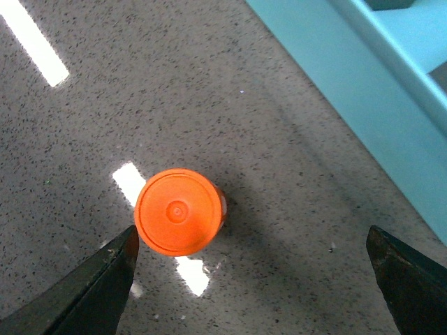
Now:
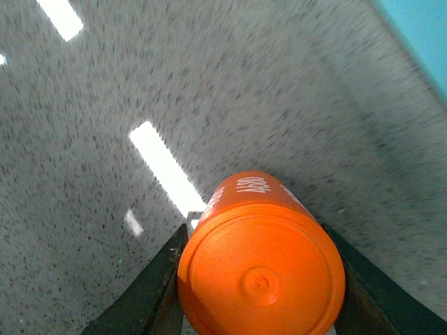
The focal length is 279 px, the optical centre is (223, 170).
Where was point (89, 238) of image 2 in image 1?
[62, 226]
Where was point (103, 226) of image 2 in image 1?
[75, 215]
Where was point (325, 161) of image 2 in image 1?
[252, 154]
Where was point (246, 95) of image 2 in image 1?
[189, 107]
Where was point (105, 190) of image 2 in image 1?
[77, 185]
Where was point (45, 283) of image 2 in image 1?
[21, 268]
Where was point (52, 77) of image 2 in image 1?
[38, 99]
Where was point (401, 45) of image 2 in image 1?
[300, 68]
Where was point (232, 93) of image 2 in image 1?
[179, 106]
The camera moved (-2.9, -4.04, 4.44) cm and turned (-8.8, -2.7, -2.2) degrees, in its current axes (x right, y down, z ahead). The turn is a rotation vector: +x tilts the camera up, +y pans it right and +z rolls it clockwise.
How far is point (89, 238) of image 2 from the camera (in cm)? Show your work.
Same point in image 1: (62, 226)
Lens distortion: small
Without the rotation = (62, 226) rotated by (8.8, 2.7, 2.2) degrees = (80, 176)
Shift in y = 176 - 238 = -62 px
Pixels from centre = 176 - 170 = 6 px
Depth = (focal length × move down - pixels from centre × move ahead) / shift = (279 × (-4.04) - 6 × 4.44) / (-62) = (-1127.16 - 26.64) / (-62) = -1153.8 / (-62) = 18.6 cm
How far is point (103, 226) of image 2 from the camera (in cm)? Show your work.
Same point in image 1: (75, 215)
Lens distortion: small
Without the rotation = (75, 215) rotated by (8.8, 2.7, 2.2) degrees = (92, 166)
Shift in y = 166 - 226 = -60 px
Pixels from centre = 166 - 170 = -4 px
Depth = (focal length × move down - pixels from centre × move ahead) / shift = (279 × (-4.04) - (-4) × 4.44) / (-60) = (-1127.16 - (-17.76)) / (-60) = -1109.4 / (-60) = 18.5 cm
